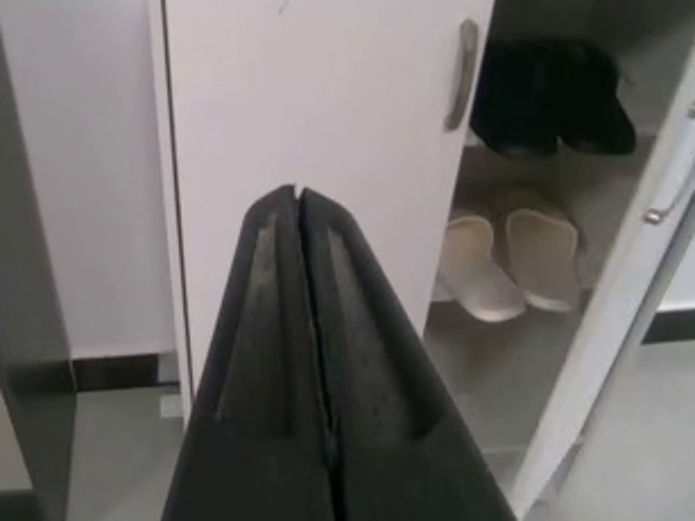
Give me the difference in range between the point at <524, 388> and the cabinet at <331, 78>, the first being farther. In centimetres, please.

~47.0 cm

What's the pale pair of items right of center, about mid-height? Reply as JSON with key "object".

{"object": "pair of light-colored slippers"}

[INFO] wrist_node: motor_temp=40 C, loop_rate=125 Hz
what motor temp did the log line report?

The log line reported a motor temp of 40 C.

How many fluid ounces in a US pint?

There are 16 US fluid ounces in a US pint.

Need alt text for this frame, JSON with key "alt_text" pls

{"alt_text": "Dark gripper fingers in front of a white cabinet with an open door showing footwear on two shelves"}

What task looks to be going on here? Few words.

Probably putting away or fetching footwear

